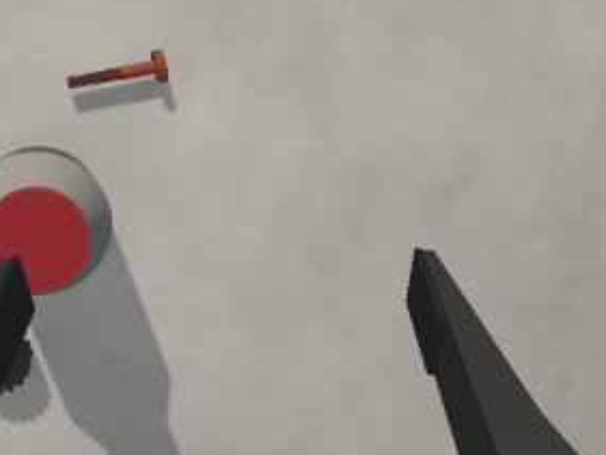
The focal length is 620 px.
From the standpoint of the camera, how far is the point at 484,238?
14.35 inches

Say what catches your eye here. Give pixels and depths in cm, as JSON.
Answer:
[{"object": "bolt", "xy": [126, 72], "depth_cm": 26.5}, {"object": "bottle", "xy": [37, 218], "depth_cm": 17.2}]

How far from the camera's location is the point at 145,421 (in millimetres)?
304

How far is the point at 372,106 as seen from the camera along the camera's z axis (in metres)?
0.324

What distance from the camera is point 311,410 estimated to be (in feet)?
1.112

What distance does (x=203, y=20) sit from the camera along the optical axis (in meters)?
0.284

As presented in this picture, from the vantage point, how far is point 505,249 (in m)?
0.372
